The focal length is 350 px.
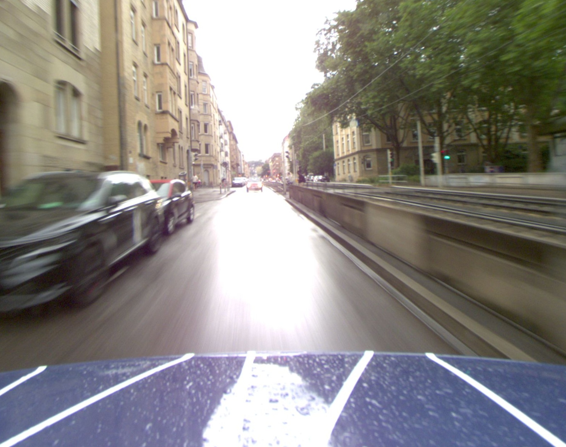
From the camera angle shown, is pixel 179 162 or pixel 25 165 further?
pixel 179 162

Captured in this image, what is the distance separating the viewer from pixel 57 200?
581 cm

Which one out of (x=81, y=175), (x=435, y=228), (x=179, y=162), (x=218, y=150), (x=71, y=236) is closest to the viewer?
(x=71, y=236)

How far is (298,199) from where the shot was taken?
17077mm

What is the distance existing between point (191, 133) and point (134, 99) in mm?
17408

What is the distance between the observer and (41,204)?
5569 mm

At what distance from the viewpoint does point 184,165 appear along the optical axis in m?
32.0

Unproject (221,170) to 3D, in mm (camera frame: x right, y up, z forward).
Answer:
(-12444, 10364, 66590)

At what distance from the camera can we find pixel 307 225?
1013 centimetres

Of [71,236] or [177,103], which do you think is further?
[177,103]

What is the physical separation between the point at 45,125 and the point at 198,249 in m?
7.09

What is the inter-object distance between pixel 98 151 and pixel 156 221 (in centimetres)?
914

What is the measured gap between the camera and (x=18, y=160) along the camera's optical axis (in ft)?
30.0

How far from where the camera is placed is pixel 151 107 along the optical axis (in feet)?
70.7

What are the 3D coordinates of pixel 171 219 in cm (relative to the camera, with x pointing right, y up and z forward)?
(-305, 12, 918)

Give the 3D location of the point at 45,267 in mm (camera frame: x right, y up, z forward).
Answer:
(-2562, -473, 3604)

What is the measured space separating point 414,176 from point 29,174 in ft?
111

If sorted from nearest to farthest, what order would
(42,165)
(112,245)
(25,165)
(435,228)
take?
(112,245) < (435,228) < (25,165) < (42,165)

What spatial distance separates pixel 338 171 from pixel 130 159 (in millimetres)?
55231

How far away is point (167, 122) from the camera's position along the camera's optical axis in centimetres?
2285

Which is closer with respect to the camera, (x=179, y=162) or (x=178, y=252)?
(x=178, y=252)

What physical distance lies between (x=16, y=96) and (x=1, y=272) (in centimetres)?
829

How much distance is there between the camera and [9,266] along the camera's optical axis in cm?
345
